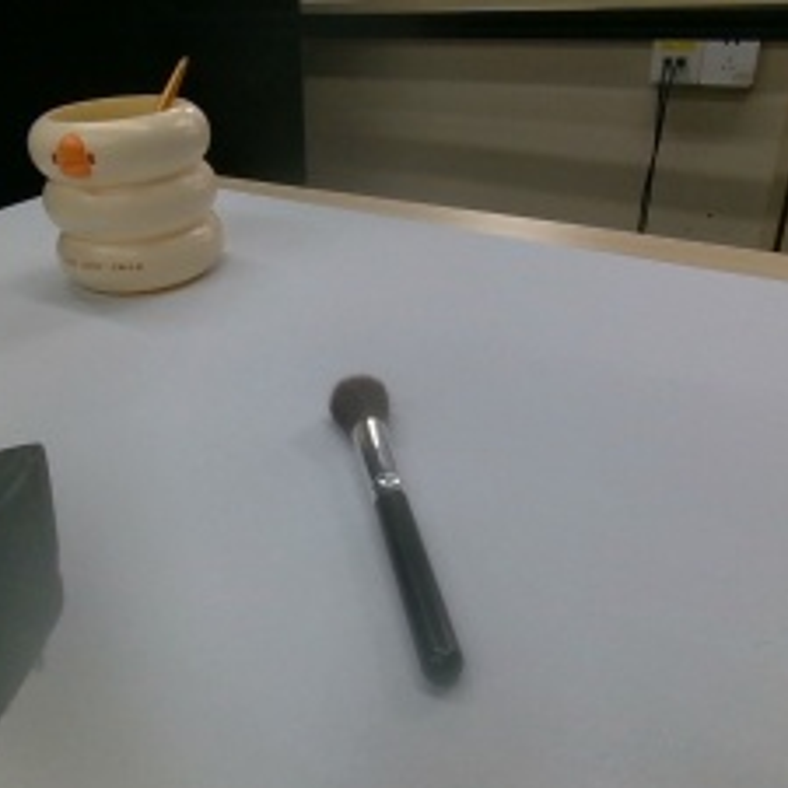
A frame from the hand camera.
Input: The cream ringed holder at (131,194) and the black makeup brush at (397,520): which of them is farther from the lens?
Output: The cream ringed holder.
Input: Is the breadth of the cream ringed holder at (131,194) smaller than 15 cm? True or false?
Output: True.
